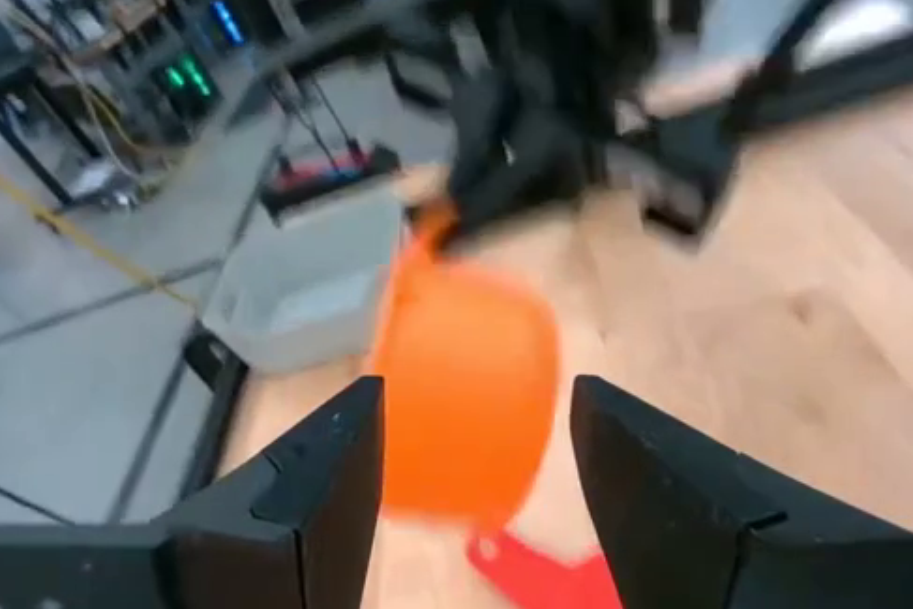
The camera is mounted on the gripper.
Moving straight along its axis, the tool tip reaches the level of the orange measuring cup seen at 463,355 after 7 centimetres.
